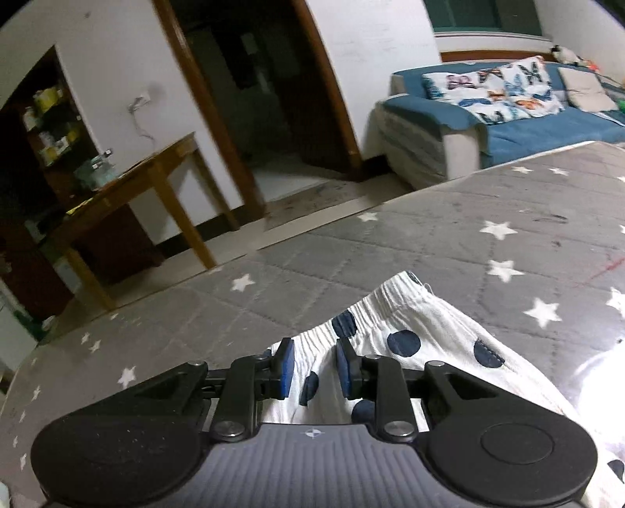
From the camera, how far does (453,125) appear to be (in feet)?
3.046

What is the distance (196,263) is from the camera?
6.142 ft

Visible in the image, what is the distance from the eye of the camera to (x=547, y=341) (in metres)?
0.121

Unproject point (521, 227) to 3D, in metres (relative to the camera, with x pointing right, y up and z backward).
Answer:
(0.171, 0.040, -0.193)

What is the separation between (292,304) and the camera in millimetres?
218

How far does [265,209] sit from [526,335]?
2104 millimetres

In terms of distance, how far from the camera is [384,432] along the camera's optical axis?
0.060 meters

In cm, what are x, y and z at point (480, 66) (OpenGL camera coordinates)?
(108.9, 137.0, -129.8)

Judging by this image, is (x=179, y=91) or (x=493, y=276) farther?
(x=179, y=91)

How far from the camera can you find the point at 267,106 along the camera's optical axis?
126.70 inches

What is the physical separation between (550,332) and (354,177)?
1.949 m

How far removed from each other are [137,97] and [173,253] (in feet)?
4.067

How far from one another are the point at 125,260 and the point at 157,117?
3.947 feet

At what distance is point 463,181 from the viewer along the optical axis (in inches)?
10.71

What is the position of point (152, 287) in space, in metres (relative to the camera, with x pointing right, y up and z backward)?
(-1.157, -0.086, -1.851)

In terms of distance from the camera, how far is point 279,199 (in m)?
2.163

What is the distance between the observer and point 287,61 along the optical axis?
173.4cm

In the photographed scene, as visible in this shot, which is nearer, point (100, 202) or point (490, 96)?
point (100, 202)

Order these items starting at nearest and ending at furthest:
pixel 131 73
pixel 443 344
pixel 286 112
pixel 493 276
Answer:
pixel 443 344 → pixel 493 276 → pixel 131 73 → pixel 286 112

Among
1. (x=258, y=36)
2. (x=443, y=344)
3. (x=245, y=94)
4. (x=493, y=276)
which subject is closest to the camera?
(x=443, y=344)

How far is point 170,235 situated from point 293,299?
6.961ft

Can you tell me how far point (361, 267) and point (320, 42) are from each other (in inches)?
69.99

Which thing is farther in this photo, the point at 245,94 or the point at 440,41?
the point at 245,94
